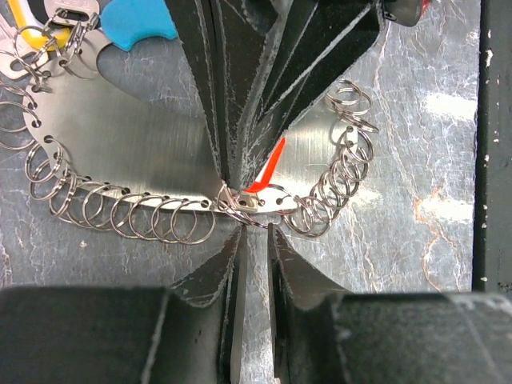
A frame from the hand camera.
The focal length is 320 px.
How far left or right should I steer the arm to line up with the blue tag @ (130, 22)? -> left: 6.7 centimeters
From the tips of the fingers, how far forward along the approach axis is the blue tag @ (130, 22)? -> around 9.5 centimeters
